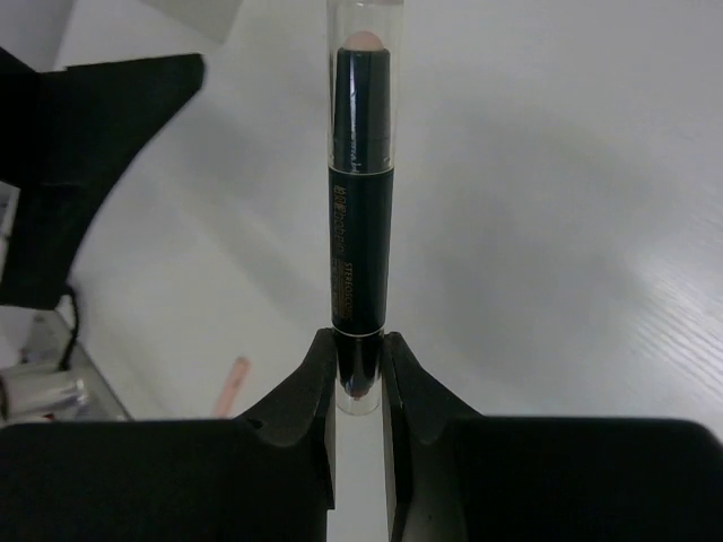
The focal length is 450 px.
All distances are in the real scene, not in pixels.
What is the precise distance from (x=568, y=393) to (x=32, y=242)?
30.5 centimetres

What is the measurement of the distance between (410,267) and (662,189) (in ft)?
0.56

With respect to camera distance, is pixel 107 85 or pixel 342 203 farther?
pixel 107 85

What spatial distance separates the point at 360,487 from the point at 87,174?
312 millimetres

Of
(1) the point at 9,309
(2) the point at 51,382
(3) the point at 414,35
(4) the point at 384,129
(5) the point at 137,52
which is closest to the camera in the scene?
(4) the point at 384,129

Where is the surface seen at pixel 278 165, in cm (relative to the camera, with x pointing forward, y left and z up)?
(39.6, 8.1, 9.9)

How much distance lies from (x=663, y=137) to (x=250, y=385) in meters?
0.38

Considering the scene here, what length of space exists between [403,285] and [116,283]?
0.37 metres

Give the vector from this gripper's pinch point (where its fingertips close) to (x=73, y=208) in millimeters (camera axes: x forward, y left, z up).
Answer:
(29, 117, 49)

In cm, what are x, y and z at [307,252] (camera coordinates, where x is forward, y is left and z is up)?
(38.5, 5.4, 2.1)

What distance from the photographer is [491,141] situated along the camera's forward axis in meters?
0.31

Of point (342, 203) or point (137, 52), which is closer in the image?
point (342, 203)

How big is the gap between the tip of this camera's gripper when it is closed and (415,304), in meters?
0.20

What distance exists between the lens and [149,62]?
175 millimetres

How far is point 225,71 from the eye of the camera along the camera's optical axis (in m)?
0.42

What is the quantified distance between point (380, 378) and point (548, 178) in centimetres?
21.0

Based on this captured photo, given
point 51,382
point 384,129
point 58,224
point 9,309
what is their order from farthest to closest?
point 9,309
point 51,382
point 58,224
point 384,129

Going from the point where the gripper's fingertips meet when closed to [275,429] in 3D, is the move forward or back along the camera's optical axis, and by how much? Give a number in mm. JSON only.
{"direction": "back", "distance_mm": 78}

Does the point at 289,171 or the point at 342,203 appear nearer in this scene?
the point at 342,203

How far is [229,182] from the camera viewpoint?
16.72 inches

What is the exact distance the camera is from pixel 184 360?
467mm

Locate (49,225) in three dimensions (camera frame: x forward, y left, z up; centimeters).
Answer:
(17.6, 12.9, 2.1)

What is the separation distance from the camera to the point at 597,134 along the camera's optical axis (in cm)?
27.7

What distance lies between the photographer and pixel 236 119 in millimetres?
417

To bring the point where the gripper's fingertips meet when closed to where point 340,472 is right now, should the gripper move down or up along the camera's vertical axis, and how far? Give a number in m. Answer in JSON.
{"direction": "down", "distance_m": 0.147}

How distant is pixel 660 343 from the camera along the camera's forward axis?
26.6 centimetres

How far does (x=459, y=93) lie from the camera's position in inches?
12.46
